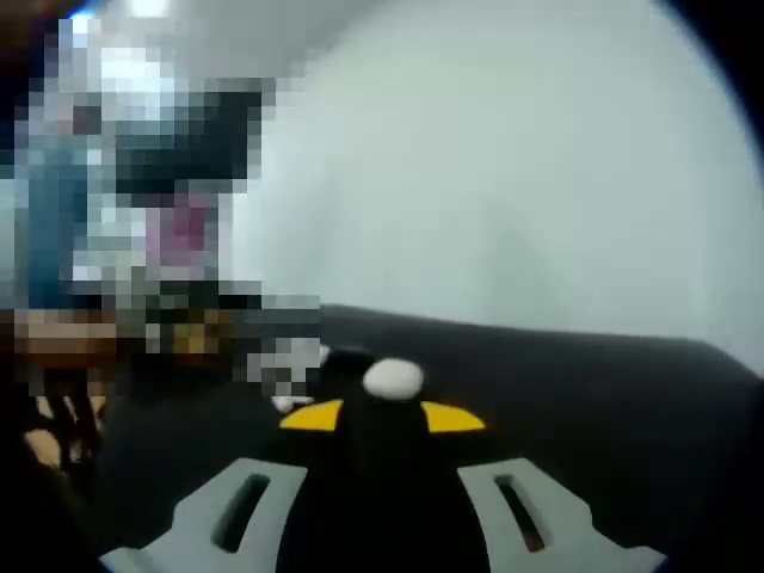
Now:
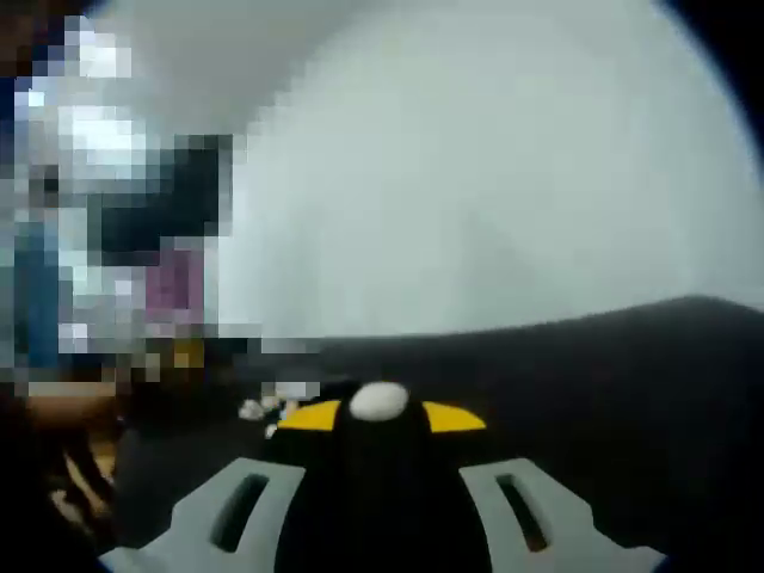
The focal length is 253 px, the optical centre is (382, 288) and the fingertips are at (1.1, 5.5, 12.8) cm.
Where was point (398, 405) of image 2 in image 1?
[414, 386]
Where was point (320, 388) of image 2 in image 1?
[330, 354]
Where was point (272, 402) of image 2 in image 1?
[278, 361]
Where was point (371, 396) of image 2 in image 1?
[386, 374]
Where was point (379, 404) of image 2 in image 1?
[394, 382]
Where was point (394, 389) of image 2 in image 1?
[410, 369]
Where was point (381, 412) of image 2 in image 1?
[397, 391]
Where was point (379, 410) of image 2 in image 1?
[394, 388]
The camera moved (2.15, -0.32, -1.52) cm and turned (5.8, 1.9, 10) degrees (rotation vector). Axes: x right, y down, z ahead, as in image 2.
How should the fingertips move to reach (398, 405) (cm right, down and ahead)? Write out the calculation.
In image 1: (414, 386)
Lens distortion: small
Corrected for the turn = (414, 386) rotated by (-5.8, -1.9, -10) degrees = (426, 409)
Disparity in x = 426 - 398 = 28 px
Pixels from centre = 426 - 382 = 44 px
Depth = (focal length * move right - pixels from centre * move ahead) / disparity = (253 * 2.15 - 44 * (-1.52)) / 28 = (543.95 - (-66.88)) / 28 = 610.83 / 28 = 21.8 cm
Right of the camera ~ 1.5 cm
Down from the camera ~ 10.9 cm
Offset = (right, down, depth) - fingertips = (1.5, 10.9, 21.8) - (1.1, 5.5, 12.8) = (0.4, 5.4, 9.0) cm
Between the fingers? no
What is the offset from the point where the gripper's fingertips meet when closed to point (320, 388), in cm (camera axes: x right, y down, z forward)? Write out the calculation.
In image 1: (330, 354)
Lens distortion: too large to triangulate
Estimated depth ~ 29.9 cm
Right of the camera ~ -7.9 cm
Down from the camera ~ 12.8 cm
Offset = (right, down, depth) - fingertips = (-7.9, 12.8, 29.9) - (1.1, 5.5, 12.8) = (-9.0, 7.3, 17.1) cm
Between the fingers? no
